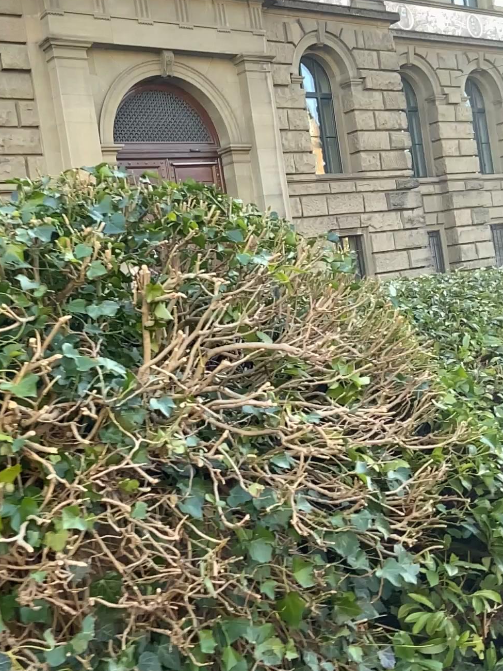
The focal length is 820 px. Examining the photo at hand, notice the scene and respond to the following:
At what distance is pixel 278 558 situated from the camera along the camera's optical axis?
6.52 feet

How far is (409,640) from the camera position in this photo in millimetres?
2293

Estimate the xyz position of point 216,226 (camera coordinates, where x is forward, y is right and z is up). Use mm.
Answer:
(2505, -108, 336)

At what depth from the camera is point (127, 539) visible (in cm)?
182

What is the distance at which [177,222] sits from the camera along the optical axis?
7.91 feet

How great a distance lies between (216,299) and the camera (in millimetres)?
2172

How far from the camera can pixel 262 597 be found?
193 centimetres

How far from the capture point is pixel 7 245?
202 cm

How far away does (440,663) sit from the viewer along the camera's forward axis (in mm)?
2276

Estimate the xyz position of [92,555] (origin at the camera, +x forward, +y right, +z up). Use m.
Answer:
(1.76, -0.34, -0.47)

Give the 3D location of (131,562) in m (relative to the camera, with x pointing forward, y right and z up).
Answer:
(1.78, -0.26, -0.49)

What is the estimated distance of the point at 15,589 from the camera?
166cm
